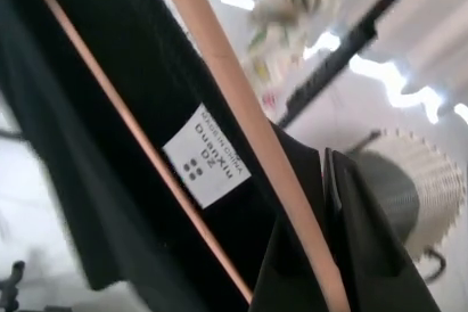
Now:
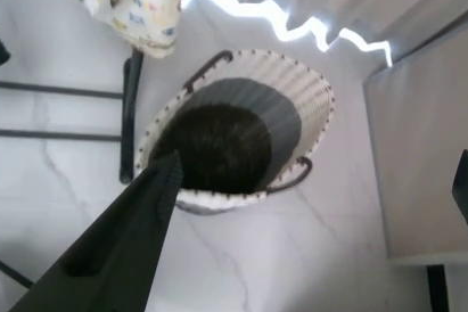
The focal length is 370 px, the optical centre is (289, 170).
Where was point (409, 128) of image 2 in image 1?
out of view
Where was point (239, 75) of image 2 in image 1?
[368, 146]
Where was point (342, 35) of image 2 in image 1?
[455, 110]
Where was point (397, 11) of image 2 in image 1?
out of view
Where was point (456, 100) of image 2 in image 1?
out of view
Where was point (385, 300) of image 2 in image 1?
out of view
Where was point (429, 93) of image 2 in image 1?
out of view
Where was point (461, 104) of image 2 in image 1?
out of view
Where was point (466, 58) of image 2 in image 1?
out of view
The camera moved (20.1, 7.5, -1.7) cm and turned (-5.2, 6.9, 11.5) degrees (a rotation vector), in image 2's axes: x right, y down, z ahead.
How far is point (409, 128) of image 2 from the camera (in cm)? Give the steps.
Same point in image 1: out of view, so can't triangulate
Estimated depth ≈ 146.7 cm
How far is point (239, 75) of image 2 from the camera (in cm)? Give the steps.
Same point in image 1: (368, 146)
Lens distortion: small
With the camera's turn undone = (368, 146) rotated by (5.2, -6.9, -11.5) degrees = (314, 102)
Parallax in x = 314 − 239 = 75 px
Pixels from centre = 314 − 289 = 25 px
Depth = (focal length × move right − pixels from centre × move ahead) ÷ parallax = (370 × 20.1 − 25 × (-1.7)) ÷ 75 = (7437 − (-42.5)) ÷ 75 = 7479.5 ÷ 75 = 99.7 cm
